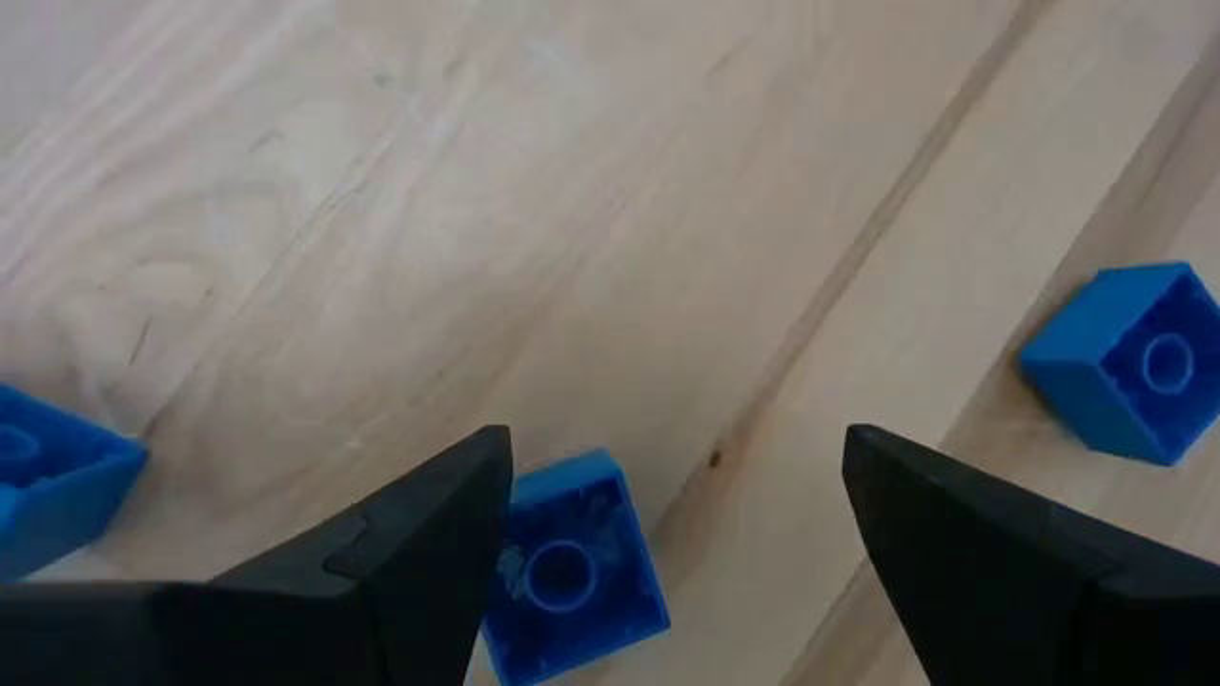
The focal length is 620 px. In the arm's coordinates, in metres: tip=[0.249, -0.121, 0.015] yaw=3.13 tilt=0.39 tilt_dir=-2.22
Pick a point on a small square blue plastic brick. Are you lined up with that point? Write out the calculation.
Small square blue plastic brick: at (578, 603)
Going straight down, the gripper lands at: (638, 435)
Error right in the image ≈ -0.015 m
Error up in the image ≈ -0.029 m
Image right, in the arm's axes = (cos(yaw), sin(yaw)) = (cos(3.13), sin(3.13)) = (-1.000, 0.012)
Image up, in the arm's axes = (-sin(yaw), cos(yaw)) = (-0.012, -1.000)
Move = error right * image right + error up * image up = -0.015 * (-1.000, 0.012) + (-0.029) * (-0.012, -1.000) = (0.015, 0.029) m
New position = tip + move = (0.249, -0.121) + (0.015, 0.029) = (0.264, -0.092) m
Length of the move = sqrt(0.015^2 + 0.029^2) = 0.033 m
Lined up (within 0.02 m)? 0.033 >= 0.02, so no
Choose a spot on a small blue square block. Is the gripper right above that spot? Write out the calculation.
Small blue square block: at (1119, 363)
Going straight down, the gripper lands at: (638, 435)
Error right in the image ≈ 0.101 m
Error up in the image ≈ 0.015 m
Image right, in the arm's axes = (cos(yaw), sin(yaw)) = (cos(3.13), sin(3.13)) = (-1.000, 0.012)
Image up, in the arm's axes = (-sin(yaw), cos(yaw)) = (-0.012, -1.000)
Move = error right * image right + error up * image up = 0.101 * (-1.000, 0.012) + 0.015 * (-0.012, -1.000) = (-0.101, -0.014) m
New position = tip + move = (0.249, -0.121) + (-0.101, -0.014) = (0.148, -0.135) m
Length of the move = sqrt((-0.101)^2 + (-0.014)^2) = 0.102 m
Lined up (within 0.02 m)? 0.102 >= 0.02, so no
